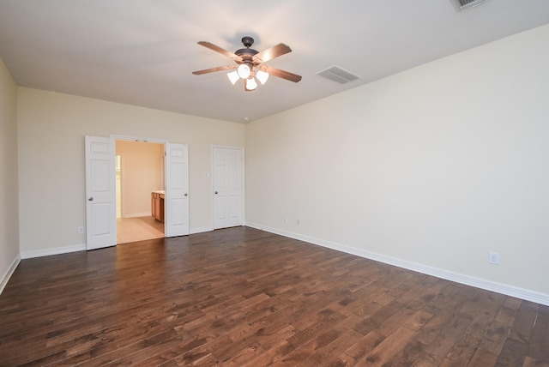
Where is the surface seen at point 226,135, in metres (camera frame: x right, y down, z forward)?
(-1.25, -1.25, 6.52)

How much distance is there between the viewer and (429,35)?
8.82 feet

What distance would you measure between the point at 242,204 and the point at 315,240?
2.59 meters

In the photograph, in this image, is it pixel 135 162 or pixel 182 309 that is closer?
pixel 182 309

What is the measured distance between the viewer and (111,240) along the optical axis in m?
4.79

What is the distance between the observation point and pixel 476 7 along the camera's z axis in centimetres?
224

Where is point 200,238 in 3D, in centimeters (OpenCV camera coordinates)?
(-163, 121, 543)

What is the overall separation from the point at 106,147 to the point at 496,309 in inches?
246

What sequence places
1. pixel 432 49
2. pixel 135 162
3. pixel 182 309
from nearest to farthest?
1. pixel 182 309
2. pixel 432 49
3. pixel 135 162

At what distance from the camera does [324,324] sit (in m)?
2.26

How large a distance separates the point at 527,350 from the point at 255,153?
18.4 feet

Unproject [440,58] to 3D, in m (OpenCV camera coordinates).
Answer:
(2.16, -1.62, 3.22)

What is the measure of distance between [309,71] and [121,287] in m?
3.75

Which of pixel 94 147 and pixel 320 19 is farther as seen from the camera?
pixel 94 147

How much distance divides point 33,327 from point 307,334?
2.41 m

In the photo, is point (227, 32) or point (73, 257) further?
point (73, 257)

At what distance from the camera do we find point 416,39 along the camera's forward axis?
275 cm

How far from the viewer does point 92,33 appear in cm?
259

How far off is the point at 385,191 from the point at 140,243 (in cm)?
471

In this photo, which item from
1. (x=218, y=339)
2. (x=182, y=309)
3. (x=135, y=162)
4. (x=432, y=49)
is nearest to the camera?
(x=218, y=339)

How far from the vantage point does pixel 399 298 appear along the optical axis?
8.99 feet

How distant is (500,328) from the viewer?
2205mm

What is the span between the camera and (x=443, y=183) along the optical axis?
10.7 feet
